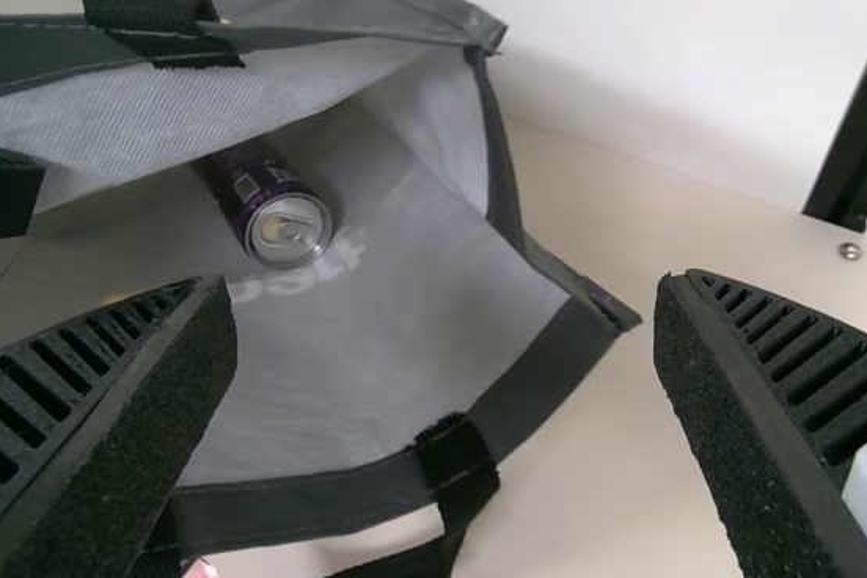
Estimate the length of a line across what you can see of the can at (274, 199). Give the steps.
Physical size ≈ 5.1 cm
Edge pixels: (231, 225), (303, 182)
Size in the image = √((303 − 231)² + (225 − 182)²) = 84 px
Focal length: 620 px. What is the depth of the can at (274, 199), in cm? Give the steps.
Distance = focal length × physical size ÷ size in the image = 620 × 5.1 ÷ 84 = 37.6 cm
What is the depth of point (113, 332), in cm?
9.2
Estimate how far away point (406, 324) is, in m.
0.31
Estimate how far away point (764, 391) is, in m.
0.08
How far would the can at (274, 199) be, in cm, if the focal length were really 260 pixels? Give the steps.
Distance = focal length × physical size ÷ size in the image = 260 × 5.1 ÷ 84 = 15.8 cm
